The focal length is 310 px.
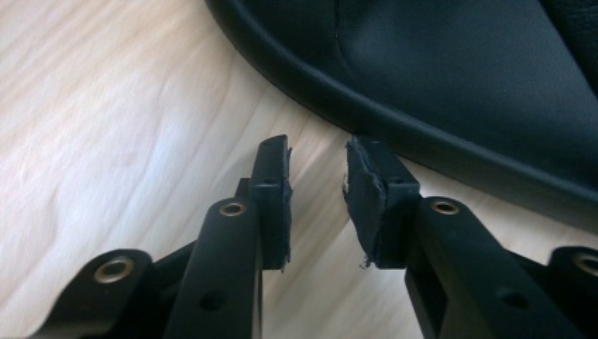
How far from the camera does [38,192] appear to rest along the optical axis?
4.30 inches

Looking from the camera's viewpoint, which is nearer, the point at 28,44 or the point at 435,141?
the point at 435,141

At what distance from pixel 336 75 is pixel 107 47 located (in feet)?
0.294

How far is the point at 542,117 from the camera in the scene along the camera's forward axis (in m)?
0.098

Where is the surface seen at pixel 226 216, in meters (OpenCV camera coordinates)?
(-0.017, 0.011, 0.072)

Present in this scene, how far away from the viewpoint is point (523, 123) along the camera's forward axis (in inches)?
3.82

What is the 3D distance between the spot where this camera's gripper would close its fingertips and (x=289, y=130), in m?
0.015

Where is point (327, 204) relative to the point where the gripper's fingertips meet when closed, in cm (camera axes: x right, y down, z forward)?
(0.6, 1.7, 0.4)

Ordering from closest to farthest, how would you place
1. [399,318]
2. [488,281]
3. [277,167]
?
[488,281], [277,167], [399,318]

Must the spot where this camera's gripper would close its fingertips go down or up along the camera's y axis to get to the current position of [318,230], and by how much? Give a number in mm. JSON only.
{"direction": "down", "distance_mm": 27}

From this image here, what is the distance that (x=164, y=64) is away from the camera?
4.57 inches

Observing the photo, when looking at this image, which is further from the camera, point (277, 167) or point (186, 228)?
point (186, 228)

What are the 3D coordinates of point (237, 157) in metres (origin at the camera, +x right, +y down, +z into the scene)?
(-0.023, -0.005, 0.113)

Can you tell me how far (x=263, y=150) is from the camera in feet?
0.299

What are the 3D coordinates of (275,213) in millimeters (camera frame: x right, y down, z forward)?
(-6, 11, 77)

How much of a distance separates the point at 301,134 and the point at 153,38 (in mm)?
68

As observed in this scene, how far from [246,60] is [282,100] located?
0.069 feet

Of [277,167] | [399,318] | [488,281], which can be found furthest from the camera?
[399,318]

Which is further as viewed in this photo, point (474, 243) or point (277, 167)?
point (277, 167)

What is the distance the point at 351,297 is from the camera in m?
0.108

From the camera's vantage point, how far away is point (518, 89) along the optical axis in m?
0.100

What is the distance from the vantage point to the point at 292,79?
10.1cm

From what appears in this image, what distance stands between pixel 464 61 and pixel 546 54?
29 mm

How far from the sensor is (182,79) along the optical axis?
4.55 inches

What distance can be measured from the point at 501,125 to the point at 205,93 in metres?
0.102

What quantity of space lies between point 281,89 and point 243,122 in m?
0.019

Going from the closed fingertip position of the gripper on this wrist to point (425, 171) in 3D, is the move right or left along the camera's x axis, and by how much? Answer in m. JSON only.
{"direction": "right", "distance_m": 0.040}
